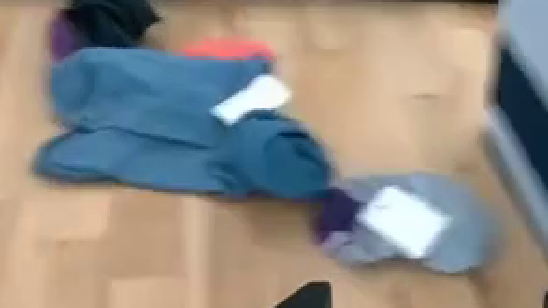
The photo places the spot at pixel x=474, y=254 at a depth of 383 millimeters.
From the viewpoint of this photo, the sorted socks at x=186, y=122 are 464 millimeters away.
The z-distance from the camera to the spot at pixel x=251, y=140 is 414 millimeters.
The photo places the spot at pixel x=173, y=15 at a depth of 614 millimeters.
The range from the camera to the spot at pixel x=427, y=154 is 480 millimeters.
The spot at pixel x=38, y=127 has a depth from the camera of 482 millimeters.
